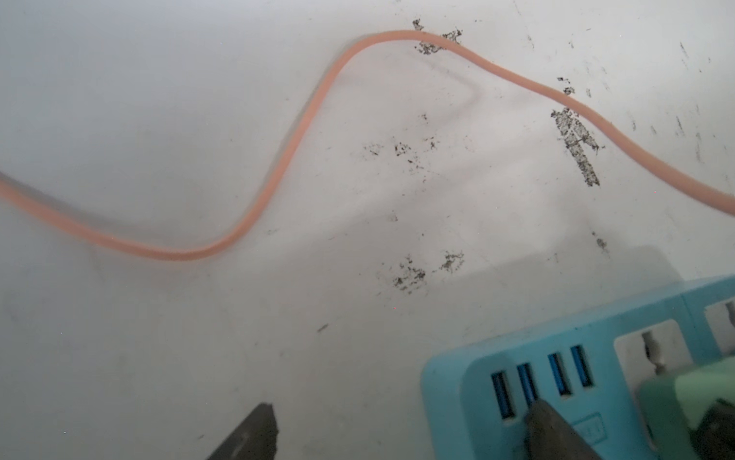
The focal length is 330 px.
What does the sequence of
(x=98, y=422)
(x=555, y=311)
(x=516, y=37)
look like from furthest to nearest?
(x=516, y=37) > (x=555, y=311) > (x=98, y=422)

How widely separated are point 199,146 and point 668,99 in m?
0.28

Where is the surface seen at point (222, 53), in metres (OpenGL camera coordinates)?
(-0.061, 0.071, -0.147)

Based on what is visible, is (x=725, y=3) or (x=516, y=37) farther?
(x=725, y=3)

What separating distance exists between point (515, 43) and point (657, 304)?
0.15 meters

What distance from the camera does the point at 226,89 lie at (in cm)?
14.2

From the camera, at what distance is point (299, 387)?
11.4 centimetres

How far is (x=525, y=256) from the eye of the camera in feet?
0.47

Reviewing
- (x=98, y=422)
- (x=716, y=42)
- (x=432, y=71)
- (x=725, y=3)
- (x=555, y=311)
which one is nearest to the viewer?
(x=98, y=422)

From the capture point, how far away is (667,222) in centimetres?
16.9

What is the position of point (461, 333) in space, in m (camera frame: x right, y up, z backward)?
(0.038, -0.039, -0.129)

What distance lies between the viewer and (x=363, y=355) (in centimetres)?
12.0

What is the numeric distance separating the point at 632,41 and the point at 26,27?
325 mm

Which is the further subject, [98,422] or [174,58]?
[174,58]

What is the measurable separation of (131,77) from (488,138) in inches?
6.10

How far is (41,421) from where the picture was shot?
0.10 metres

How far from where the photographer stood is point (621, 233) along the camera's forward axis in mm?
160

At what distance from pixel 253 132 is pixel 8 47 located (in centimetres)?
8.7

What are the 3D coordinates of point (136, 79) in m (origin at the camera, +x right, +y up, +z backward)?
(-0.088, 0.054, -0.136)

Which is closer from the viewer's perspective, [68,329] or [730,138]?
[68,329]

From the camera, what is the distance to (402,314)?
12.7 centimetres

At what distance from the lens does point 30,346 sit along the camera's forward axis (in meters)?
0.10

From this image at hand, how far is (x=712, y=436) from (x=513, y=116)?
14.2 cm
